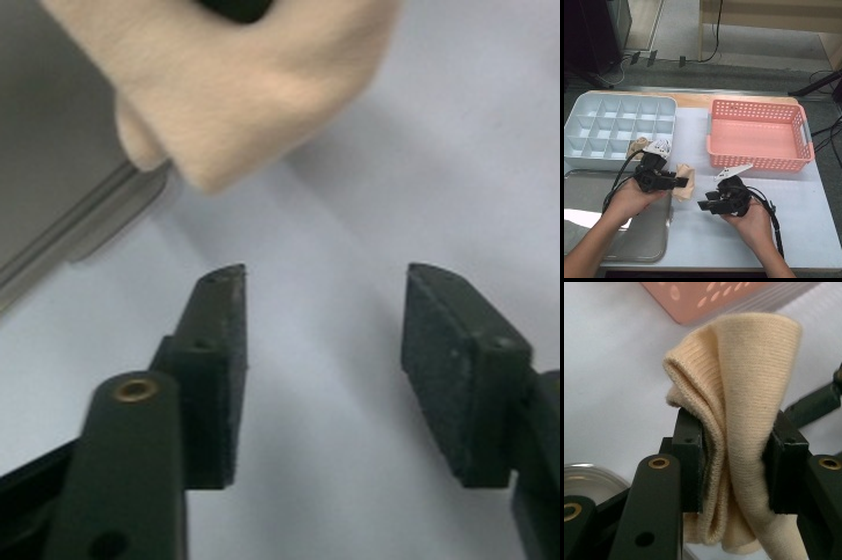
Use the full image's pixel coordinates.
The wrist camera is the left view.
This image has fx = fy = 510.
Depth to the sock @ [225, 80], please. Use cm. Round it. Approximately 10 centimetres.
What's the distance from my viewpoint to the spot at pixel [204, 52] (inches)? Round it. It's about 4 inches away.
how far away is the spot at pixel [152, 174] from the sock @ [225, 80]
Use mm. Looks like 72 millimetres.
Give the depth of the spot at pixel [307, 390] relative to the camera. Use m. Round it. About 0.13 metres.
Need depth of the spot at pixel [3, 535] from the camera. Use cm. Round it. Maybe 6 centimetres.
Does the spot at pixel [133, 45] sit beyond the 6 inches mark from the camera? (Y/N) N
